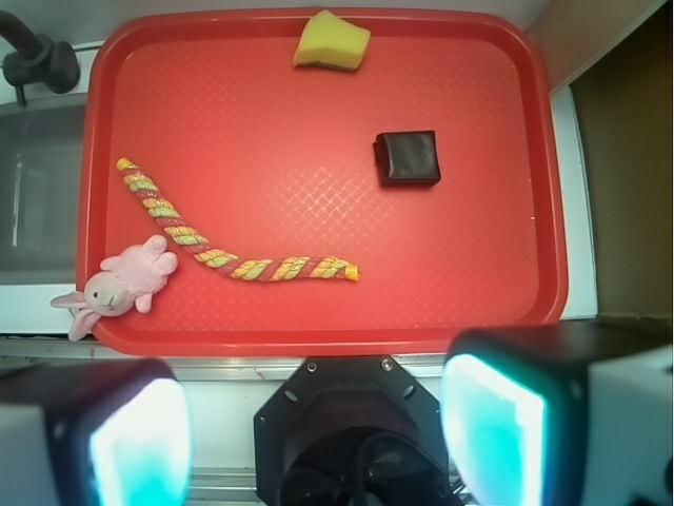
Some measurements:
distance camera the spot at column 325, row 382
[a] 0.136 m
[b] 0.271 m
b
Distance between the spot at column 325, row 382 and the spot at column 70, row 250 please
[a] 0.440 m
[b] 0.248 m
b
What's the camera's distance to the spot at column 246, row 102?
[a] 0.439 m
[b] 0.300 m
b
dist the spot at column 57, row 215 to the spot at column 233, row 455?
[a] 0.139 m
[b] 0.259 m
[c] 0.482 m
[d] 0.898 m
b
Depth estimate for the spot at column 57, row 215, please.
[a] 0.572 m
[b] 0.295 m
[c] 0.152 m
b
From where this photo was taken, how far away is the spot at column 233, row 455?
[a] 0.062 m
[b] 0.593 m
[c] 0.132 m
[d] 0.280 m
d
